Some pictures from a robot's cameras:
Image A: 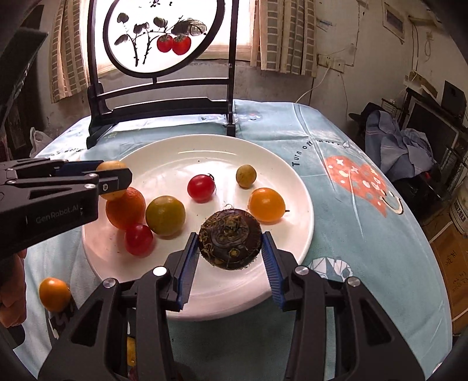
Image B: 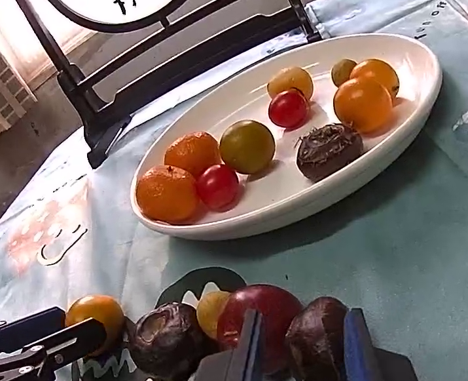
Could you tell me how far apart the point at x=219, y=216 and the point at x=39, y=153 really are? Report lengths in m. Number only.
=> 1.338
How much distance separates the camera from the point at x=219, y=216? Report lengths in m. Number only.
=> 0.277
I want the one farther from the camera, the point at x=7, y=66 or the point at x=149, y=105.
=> point at x=7, y=66
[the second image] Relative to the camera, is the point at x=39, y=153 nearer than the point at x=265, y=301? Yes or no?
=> No
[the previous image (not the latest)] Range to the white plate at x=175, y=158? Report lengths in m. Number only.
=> 0.265
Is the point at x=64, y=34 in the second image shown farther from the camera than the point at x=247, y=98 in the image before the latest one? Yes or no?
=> Yes
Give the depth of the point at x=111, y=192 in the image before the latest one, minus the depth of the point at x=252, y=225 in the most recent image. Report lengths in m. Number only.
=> -0.072
